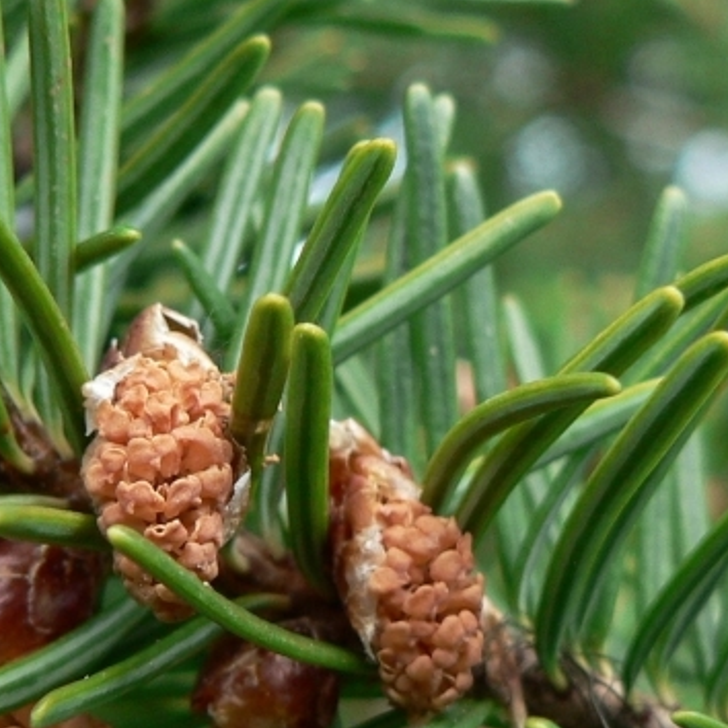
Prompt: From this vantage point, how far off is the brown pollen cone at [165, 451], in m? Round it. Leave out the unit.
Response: 0.09

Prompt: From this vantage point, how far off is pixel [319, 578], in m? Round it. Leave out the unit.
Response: 0.10

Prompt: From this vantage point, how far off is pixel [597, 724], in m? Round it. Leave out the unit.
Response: 0.10

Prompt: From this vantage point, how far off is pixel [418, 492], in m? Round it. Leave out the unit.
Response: 0.10

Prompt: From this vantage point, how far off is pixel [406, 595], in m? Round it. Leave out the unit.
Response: 0.09

